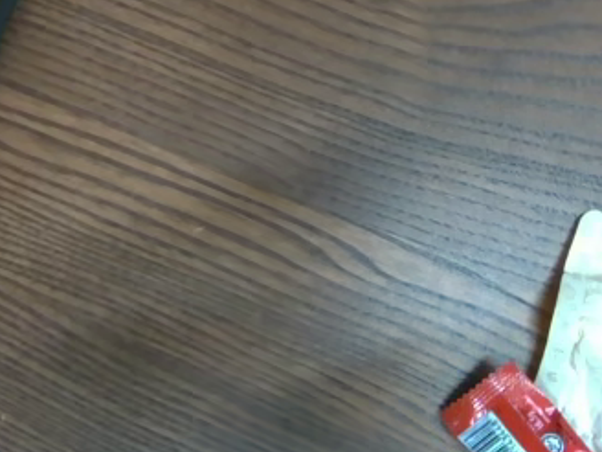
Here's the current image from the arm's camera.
| point column 70, row 335 distance to camera | 22.4 cm |
| Euclidean point column 72, row 67–point column 468, row 212 | 16.2 cm |
| depth at point column 68, row 192 | 23.1 cm |
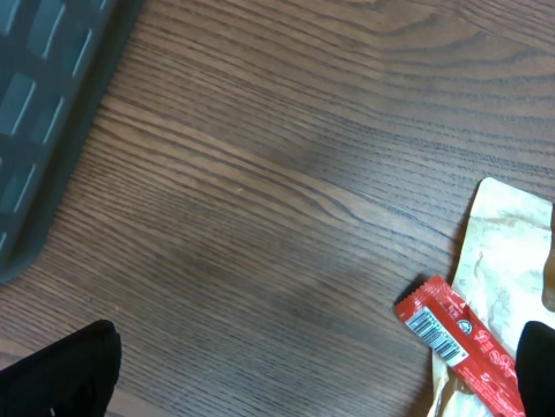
| point column 267, row 256 distance to camera | 22.4 cm |
| Euclidean point column 214, row 395–point column 185, row 375 | 2.1 cm |
| depth at point column 137, row 238 | 23.5 cm |
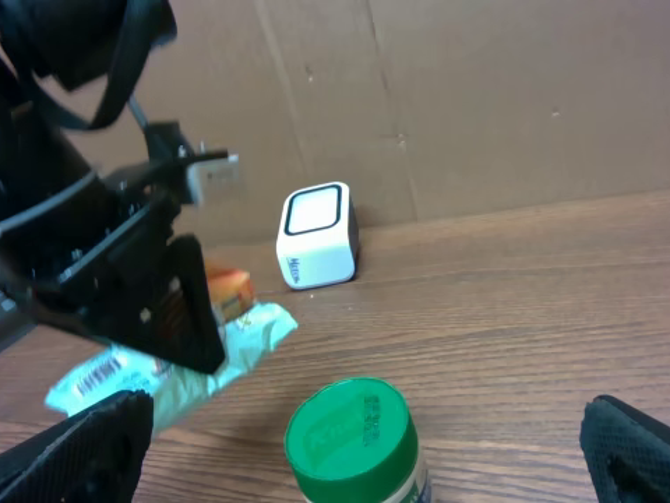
| point column 91, row 76 distance to camera | 20.4 cm |
| Euclidean point column 339, row 210–point column 91, row 76 | 36.6 cm |
| depth at point column 659, row 379 | 28.7 cm |
